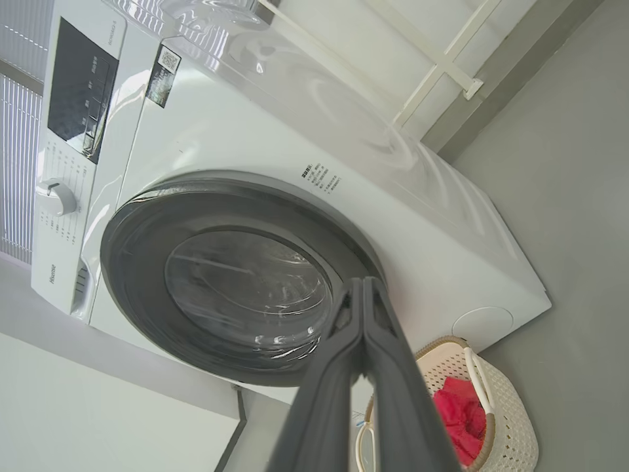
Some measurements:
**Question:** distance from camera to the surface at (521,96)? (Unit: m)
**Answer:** 0.925 m

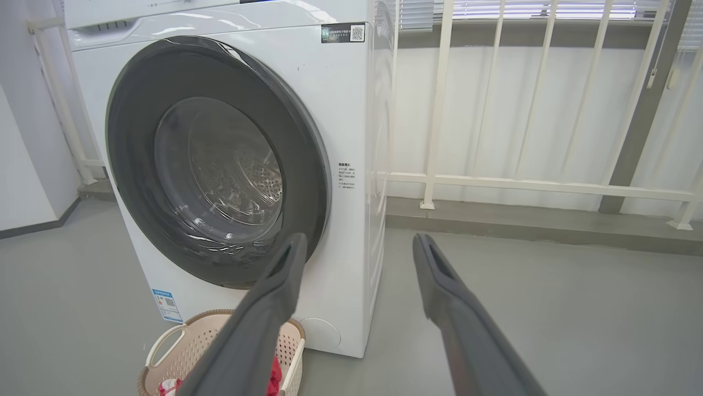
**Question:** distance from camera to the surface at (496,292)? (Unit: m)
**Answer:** 0.862 m

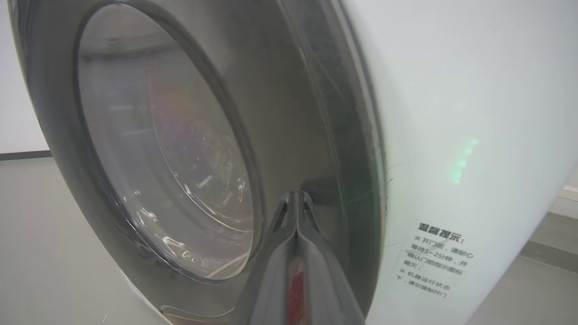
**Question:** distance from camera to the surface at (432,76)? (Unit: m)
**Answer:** 0.089 m

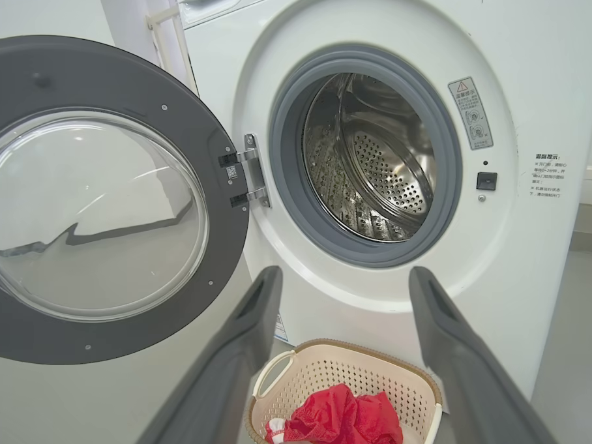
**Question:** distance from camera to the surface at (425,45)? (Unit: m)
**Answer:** 0.343 m

